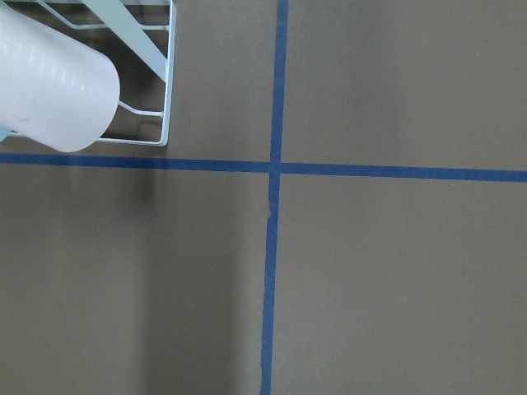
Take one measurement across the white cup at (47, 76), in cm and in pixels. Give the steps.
Actual size: about 6.7 cm
Endpoints: (19, 132), (68, 37)
Size in pixels = sqrt((68 - 19)^2 + (132 - 37)^2) = 107 px
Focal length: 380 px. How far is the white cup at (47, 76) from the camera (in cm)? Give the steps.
Depth = focal length * actual size / size in pixels = 380 * 6.7 / 107 = 23.8 cm
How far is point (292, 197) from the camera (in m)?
0.343
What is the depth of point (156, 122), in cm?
34.8
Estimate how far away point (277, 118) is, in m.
0.343
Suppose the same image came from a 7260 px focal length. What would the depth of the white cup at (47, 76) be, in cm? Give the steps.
Depth = focal length * actual size / size in pixels = 7260 * 6.7 / 107 = 454.6 cm
